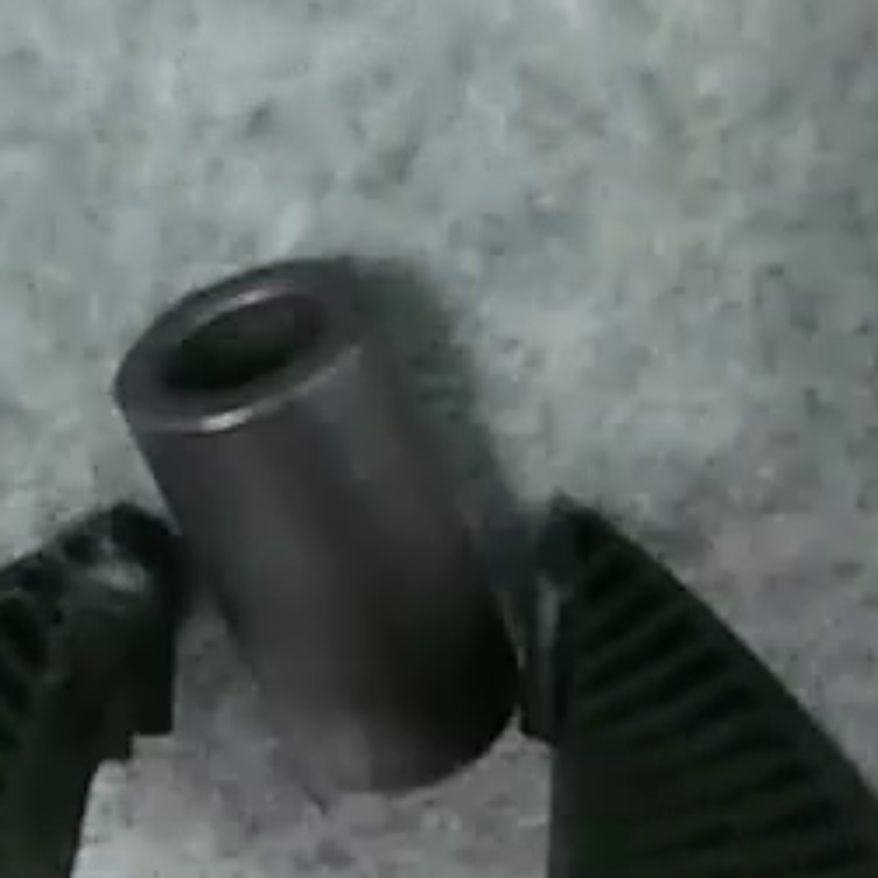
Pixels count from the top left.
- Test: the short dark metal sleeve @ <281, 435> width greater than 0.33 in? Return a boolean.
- True
